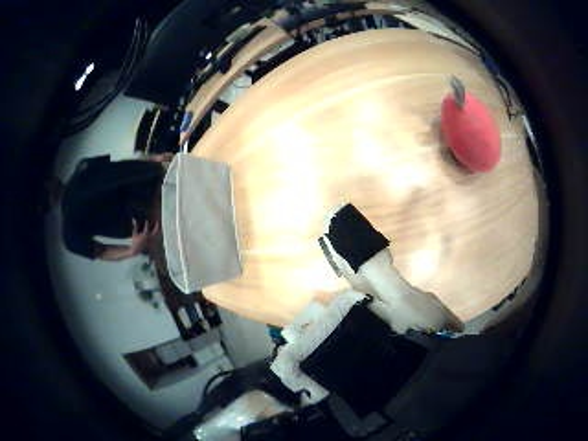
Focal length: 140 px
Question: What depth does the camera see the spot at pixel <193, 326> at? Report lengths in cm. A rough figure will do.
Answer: 160cm

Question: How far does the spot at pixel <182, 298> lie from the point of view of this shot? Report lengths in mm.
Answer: 1564mm

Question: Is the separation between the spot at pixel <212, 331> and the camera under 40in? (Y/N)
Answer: N

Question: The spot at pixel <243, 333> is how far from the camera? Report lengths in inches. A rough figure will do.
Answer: 65in

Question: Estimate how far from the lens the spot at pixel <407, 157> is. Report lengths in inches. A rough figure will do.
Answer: 7in

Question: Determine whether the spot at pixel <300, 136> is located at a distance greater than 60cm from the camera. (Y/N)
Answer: N

